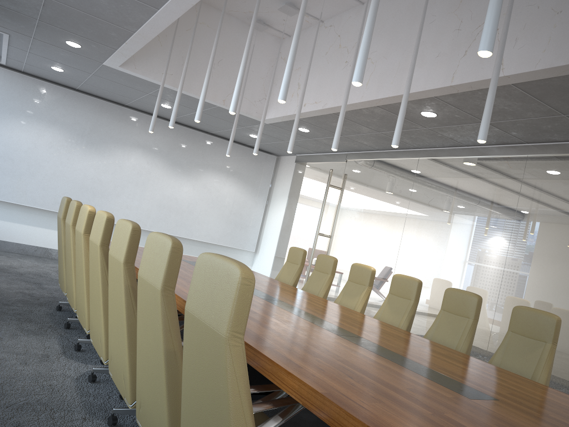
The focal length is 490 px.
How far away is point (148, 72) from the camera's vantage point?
25.6ft

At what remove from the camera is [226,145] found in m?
11.8

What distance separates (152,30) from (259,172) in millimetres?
6791

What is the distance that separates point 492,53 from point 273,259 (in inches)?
378

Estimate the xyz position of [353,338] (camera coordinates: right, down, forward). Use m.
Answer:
(0.52, 0.95, 3.74)

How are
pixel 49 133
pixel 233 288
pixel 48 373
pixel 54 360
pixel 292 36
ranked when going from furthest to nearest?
pixel 49 133 > pixel 292 36 > pixel 54 360 > pixel 48 373 > pixel 233 288

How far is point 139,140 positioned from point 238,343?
9.70 metres

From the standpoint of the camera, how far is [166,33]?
25.9 feet

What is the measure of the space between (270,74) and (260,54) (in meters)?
0.38

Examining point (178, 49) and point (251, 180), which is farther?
point (251, 180)

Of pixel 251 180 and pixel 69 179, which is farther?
pixel 251 180

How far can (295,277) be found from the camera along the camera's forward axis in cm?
756

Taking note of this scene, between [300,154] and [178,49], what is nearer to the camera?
[178,49]

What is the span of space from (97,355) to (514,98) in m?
5.00

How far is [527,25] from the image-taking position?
460 cm

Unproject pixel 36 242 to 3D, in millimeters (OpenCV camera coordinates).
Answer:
(-5053, 596, 10059)

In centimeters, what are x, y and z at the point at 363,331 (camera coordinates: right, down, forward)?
(67, 100, 421)

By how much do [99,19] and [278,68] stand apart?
3754 millimetres

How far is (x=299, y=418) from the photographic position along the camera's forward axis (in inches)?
171

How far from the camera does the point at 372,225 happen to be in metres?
9.07

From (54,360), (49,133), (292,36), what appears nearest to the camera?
(54,360)

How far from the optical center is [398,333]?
4.52 meters

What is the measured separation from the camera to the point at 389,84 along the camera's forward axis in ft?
20.1
